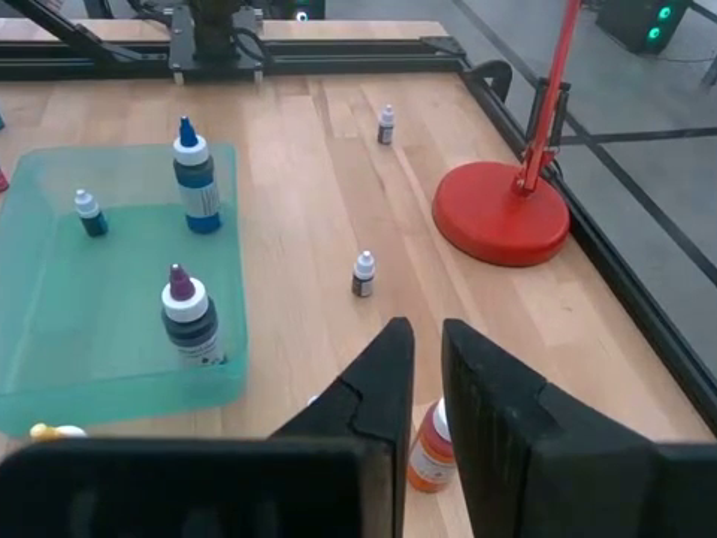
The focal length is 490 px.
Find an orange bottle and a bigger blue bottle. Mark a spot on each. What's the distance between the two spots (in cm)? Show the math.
Orange bottle: at (432, 465), depth ≈ 31.2 cm
Bigger blue bottle: at (193, 157), depth ≈ 41.8 cm
Difference in the image plane ≈ 29.4 cm
Depth difference = 41.8 - 31.2 = 10.6 cm
Distance = √(difference in the image plane² + depth difference²) = √(29.4² + 10.6²) = 31.3 cm
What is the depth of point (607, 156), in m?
2.43
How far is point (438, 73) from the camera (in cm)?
76.5
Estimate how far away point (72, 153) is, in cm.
44.3
